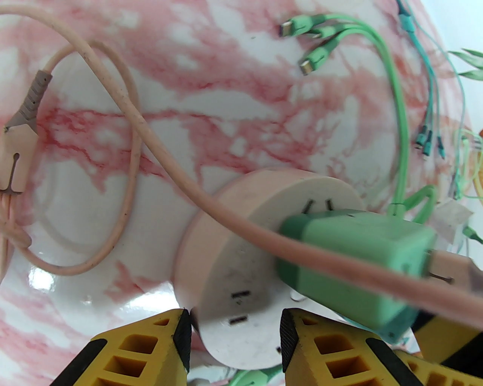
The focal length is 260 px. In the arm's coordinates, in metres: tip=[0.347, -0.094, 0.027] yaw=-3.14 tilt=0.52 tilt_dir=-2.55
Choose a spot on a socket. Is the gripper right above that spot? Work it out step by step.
Socket: pixel (227, 264)
Spot straight below the gripper: (221, 311)
Gap right in the picture ≈ -0.001 m
Gap up in the picture ≈ 0.024 m
Picture right, in the arm's axes = (cos(yaw), sin(yaw)) = (cos(-3.14), sin(-3.14)) = (-1.000, -0.002)
Picture up, in the arm's axes = (-sin(yaw), cos(yaw)) = (0.002, -1.000)
Move = gap right * picture right + gap up * picture up = -0.001 * (-1.000, -0.002) + 0.024 * (0.002, -1.000) = (0.001, -0.024) m
Goal = tip + move = (0.347, -0.094) + (0.001, -0.024) = (0.348, -0.118) m
Distance to move = sqrt(0.001^2 + (-0.024)^2) = 0.024 m
Lined up (within 0.02 m)? 0.024 >= 0.02, so no
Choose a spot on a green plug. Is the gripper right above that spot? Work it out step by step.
Green plug: pixel (354, 256)
Spot straight below the gripper: (221, 311)
Gap right in the picture ≈ 0.021 m
Gap up in the picture ≈ 0.034 m
Picture right, in the arm's axes = (cos(yaw), sin(yaw)) = (cos(-3.14), sin(-3.14)) = (-1.000, -0.002)
Picture up, in the arm's axes = (-sin(yaw), cos(yaw)) = (0.002, -1.000)
Move = gap right * picture right + gap up * picture up = 0.021 * (-1.000, -0.002) + 0.034 * (0.002, -1.000) = (-0.021, -0.034) m
Goal = tip + move = (0.347, -0.094) + (-0.021, -0.034) = (0.326, -0.128) m
Distance to move = sqrt((-0.021)^2 + (-0.034)^2) = 0.040 m
Lined up (within 0.02 m)? 0.040 >= 0.02, so no
